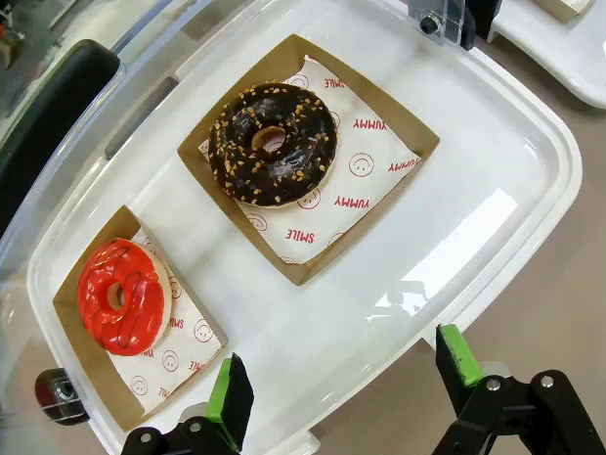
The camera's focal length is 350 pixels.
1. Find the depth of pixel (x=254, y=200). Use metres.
About 0.229m from the camera.
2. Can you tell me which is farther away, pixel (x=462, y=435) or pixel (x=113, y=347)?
Pixel (x=113, y=347) is further away.
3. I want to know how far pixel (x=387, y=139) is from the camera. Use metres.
That's 0.243m.
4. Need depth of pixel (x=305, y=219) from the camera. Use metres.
That's 0.249m.
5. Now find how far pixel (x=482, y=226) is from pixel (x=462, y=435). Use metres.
That's roughly 0.183m.
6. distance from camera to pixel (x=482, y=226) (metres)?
It's roughly 0.222m from the lens.
